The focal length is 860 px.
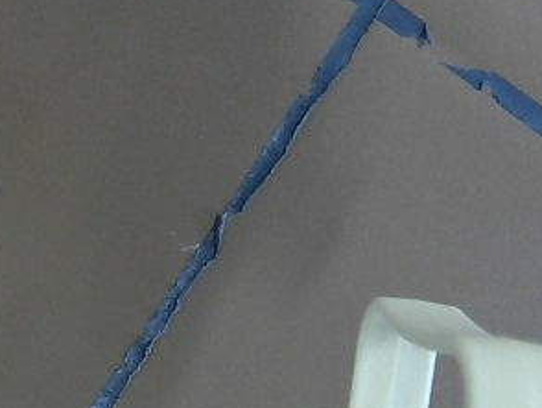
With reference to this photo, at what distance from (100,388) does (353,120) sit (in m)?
0.16

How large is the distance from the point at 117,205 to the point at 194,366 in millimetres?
80

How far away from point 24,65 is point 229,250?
115 millimetres

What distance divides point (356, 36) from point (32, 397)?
0.21 metres

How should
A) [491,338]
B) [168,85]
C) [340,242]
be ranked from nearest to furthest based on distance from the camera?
[491,338] < [168,85] < [340,242]

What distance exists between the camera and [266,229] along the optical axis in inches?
14.65

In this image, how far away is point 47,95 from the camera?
1.141 ft

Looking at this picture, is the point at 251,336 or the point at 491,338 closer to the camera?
the point at 491,338

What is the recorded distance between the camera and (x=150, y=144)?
1.175 ft

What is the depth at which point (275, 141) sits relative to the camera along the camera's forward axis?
1.204 feet

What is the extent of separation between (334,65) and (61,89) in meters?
0.11

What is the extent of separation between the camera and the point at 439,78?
37.5 cm

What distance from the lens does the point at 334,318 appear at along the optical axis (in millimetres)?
383

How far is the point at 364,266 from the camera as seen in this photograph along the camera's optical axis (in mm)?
382

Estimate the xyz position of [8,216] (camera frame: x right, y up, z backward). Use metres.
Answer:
(-0.110, -0.005, -0.352)

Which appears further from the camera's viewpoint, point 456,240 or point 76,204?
point 456,240

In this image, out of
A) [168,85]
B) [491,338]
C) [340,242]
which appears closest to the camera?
[491,338]

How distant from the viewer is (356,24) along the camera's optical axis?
0.36 m

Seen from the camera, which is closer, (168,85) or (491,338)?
(491,338)

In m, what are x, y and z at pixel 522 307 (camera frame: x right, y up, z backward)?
(0.111, -0.047, -0.397)

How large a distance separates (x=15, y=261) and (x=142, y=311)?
0.193 ft

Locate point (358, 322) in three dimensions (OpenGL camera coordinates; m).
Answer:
(0.038, -0.052, -0.385)

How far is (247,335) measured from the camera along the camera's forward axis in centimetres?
37.8
